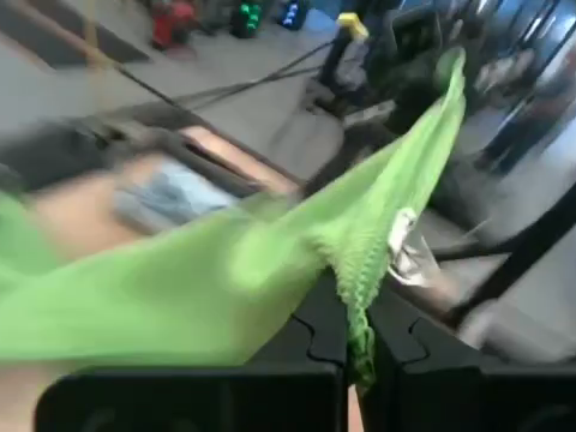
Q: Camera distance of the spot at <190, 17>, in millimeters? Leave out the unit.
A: 3379
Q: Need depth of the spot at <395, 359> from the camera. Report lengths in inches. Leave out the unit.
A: 2.4
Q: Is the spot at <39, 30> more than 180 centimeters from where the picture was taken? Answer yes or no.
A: Yes.
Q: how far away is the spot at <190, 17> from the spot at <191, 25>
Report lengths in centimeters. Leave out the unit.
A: 15.5
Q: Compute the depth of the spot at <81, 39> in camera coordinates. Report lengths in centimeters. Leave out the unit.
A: 299.6
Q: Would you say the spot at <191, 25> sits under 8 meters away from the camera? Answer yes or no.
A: Yes.
